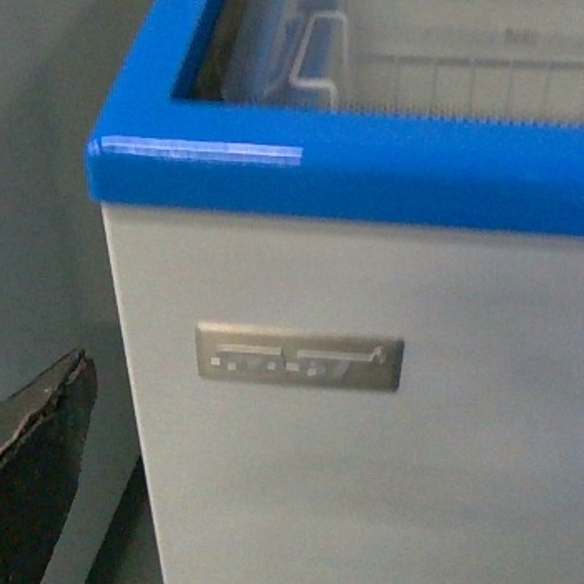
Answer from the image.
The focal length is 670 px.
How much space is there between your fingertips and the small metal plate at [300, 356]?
The small metal plate at [300, 356] is 5.3in away.
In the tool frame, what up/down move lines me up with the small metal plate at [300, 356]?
Move the gripper 3.3in down.
